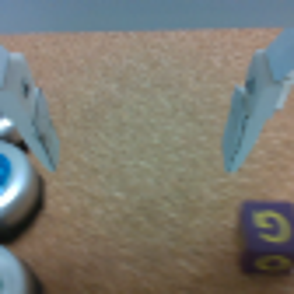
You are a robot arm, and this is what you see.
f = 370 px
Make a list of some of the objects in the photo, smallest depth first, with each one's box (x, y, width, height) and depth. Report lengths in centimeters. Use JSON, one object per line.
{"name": "purple letter cube", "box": [242, 200, 52, 73], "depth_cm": 23.1}
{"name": "silver round metal object", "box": [0, 144, 42, 94], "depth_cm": 26.1}
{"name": "silver round metal object", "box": [0, 116, 21, 28], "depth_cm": 30.0}

